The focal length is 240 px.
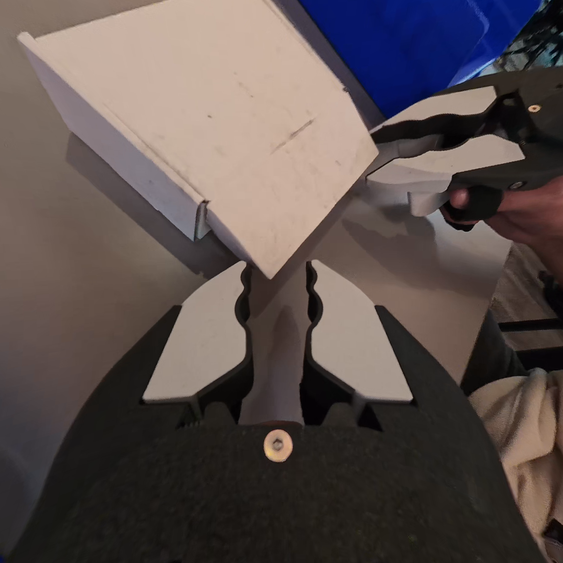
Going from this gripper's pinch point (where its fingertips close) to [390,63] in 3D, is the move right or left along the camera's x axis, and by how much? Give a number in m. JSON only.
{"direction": "right", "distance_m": 0.114}

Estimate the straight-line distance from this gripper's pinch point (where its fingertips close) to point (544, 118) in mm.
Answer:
191

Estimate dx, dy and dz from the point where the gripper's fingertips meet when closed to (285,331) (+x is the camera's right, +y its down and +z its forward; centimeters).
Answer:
(0.4, 4.7, 3.3)

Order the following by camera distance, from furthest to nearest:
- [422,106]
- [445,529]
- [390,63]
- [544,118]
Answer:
[390,63], [422,106], [544,118], [445,529]

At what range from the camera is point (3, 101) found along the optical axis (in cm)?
14.1

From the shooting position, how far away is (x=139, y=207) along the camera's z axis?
157 mm

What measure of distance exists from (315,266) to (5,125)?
20.0 centimetres

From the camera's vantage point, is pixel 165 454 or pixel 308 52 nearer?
pixel 165 454

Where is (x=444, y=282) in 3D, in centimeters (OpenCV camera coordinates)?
(17.6, 0.1, 25.4)

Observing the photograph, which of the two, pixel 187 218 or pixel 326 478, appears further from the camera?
pixel 187 218

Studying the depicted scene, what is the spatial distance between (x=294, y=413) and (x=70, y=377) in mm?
134

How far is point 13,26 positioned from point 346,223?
0.877ft

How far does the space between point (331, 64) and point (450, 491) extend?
0.361 metres

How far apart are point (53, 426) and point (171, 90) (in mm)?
182

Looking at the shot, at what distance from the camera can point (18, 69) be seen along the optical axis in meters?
0.148

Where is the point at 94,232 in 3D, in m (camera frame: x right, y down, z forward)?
(-0.114, -0.030, 0.144)

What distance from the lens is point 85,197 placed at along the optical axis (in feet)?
0.480

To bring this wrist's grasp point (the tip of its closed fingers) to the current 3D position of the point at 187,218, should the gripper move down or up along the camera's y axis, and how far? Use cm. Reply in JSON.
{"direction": "up", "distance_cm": 2.7}

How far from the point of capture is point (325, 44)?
0.885 ft

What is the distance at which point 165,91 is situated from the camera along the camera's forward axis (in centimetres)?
12.2

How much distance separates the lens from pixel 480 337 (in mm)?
360

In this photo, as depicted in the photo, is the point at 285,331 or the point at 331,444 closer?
the point at 331,444

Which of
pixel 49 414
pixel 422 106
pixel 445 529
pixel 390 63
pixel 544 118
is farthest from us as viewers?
pixel 390 63

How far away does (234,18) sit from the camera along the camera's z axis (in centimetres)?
14.7

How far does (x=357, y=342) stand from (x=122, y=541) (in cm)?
6.7

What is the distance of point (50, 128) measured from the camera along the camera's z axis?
148mm

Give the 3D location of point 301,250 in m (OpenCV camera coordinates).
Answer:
(0.016, -0.026, 0.197)
